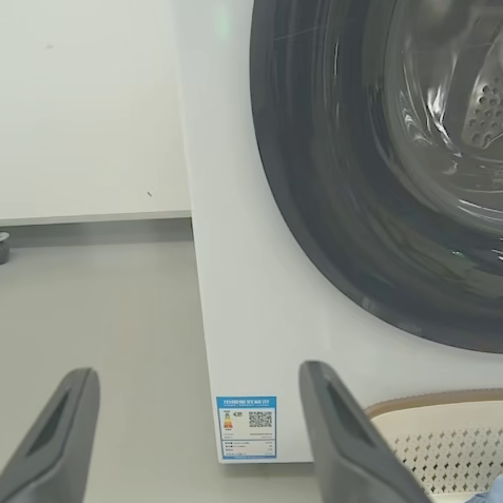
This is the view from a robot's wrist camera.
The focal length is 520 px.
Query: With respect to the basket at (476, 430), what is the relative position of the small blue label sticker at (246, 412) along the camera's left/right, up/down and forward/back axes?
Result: 0.23 meters to the left / 0.01 meters up / 0.03 meters forward.
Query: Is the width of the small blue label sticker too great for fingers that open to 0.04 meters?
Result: Yes.
